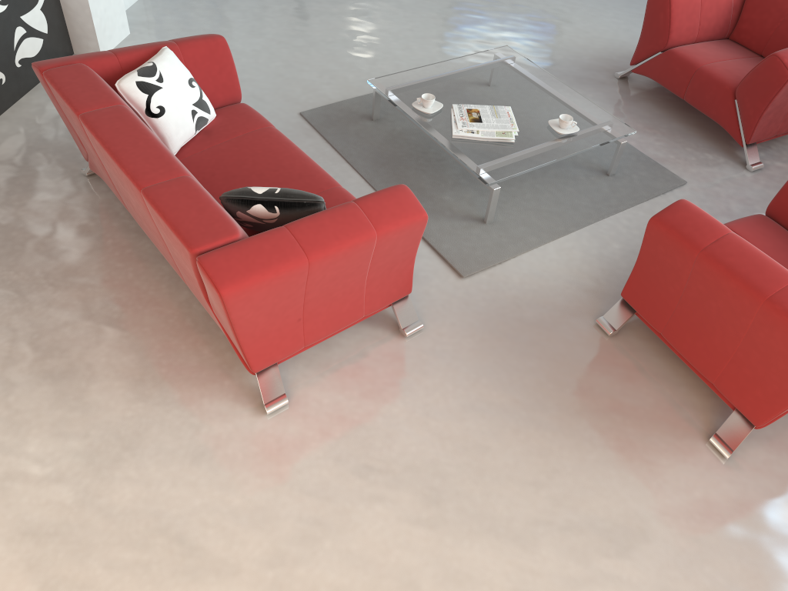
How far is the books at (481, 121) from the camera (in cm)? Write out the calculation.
Edges: (452, 121), (517, 124)
Actual span ≈ 36.3 cm
Span in the image = √((517 - 452)² + (124 - 121)²) = 65 px
Focal length ≈ 680 px
Distance from the camera = focal length · actual span / span in the image = 680 · 36.3 / 65 = 379.8 cm
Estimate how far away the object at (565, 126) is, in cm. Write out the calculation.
Edges: (548, 124), (577, 124)
Actual span ≈ 16.1 cm
Span in the image = 577 - 548 = 29 px
Distance from the camera = focal length · actual span / span in the image = 680 · 16.1 / 29 = 377.5 cm
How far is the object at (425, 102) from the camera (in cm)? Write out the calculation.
Edges: (422, 94), (438, 111)
Actual span ≈ 13.5 cm
Span in the image = √((438 - 422)² + (111 - 94)²) = 23 px
Distance from the camera = focal length · actual span / span in the image = 680 · 13.5 / 23 = 399.1 cm
